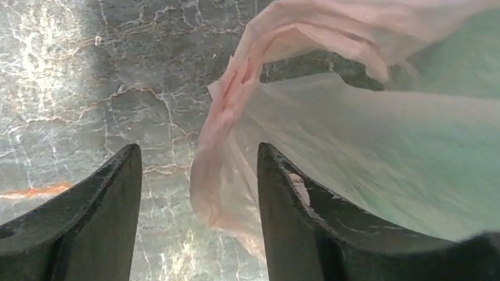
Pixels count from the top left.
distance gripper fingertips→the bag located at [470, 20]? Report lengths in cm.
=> I estimate 12.3cm.
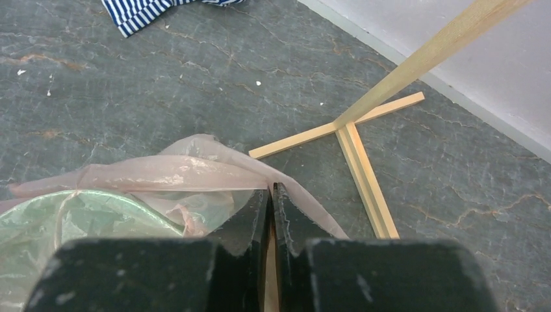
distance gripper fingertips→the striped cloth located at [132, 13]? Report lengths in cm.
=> I estimate 38.8cm.
